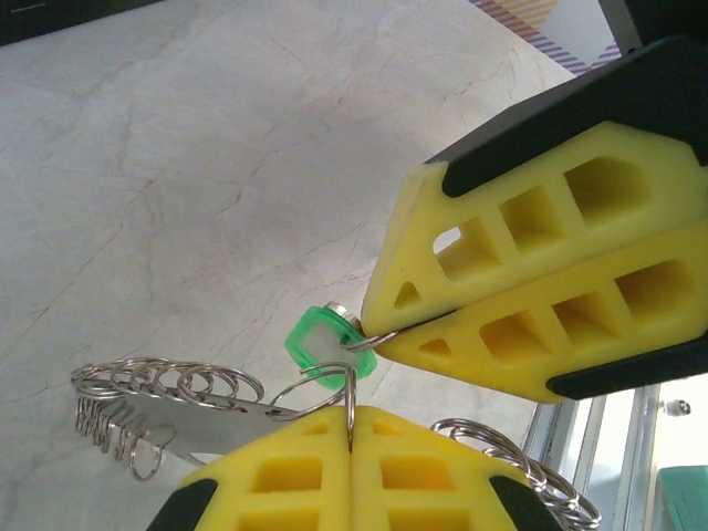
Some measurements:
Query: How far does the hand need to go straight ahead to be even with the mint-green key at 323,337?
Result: approx. 1.8 cm
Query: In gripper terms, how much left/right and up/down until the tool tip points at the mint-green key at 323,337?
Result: left 0.6 cm, up 1.2 cm
